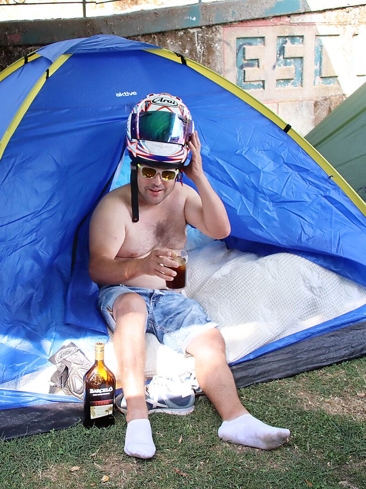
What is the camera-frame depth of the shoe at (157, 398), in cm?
233.8
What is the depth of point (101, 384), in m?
2.23
